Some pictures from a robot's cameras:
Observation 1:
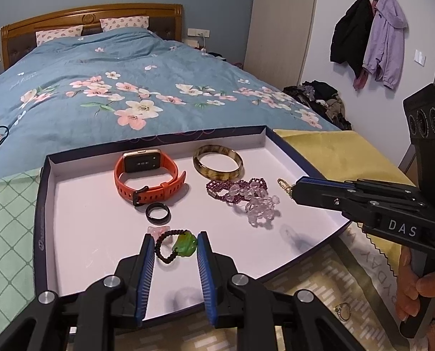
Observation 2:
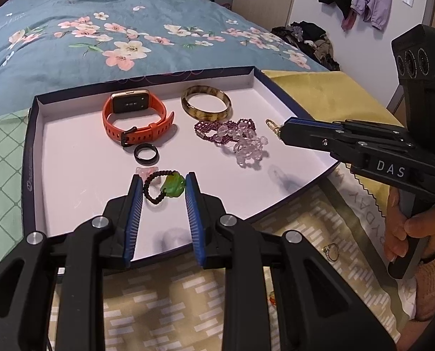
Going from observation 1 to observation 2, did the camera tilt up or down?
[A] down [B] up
A
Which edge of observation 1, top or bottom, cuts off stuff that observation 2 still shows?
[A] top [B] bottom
B
